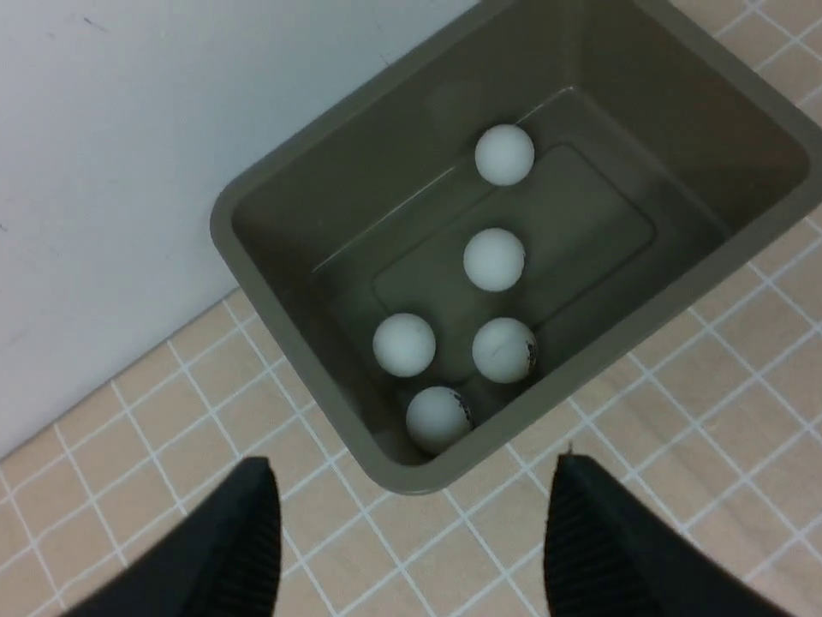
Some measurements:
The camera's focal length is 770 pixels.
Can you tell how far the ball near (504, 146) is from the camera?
Estimated at 513 mm.
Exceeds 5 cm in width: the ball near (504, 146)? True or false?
False
